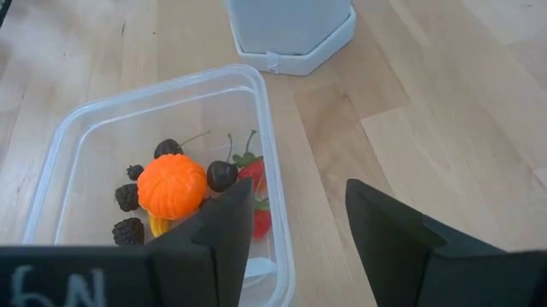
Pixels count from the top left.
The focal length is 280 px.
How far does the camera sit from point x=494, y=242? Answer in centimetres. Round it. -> 18
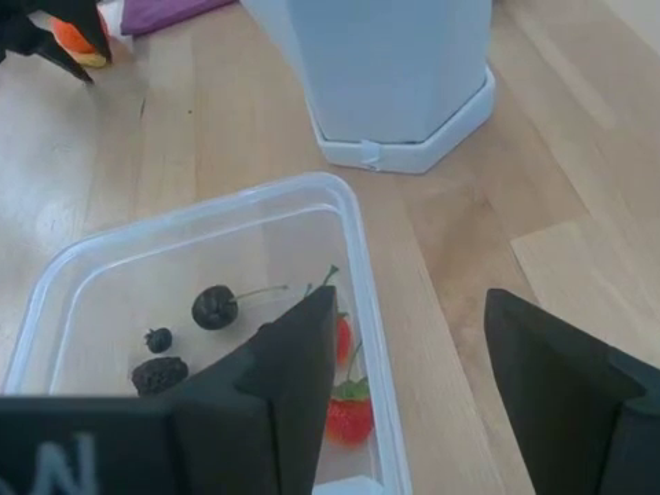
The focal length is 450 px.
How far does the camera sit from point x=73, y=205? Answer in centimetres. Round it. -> 37
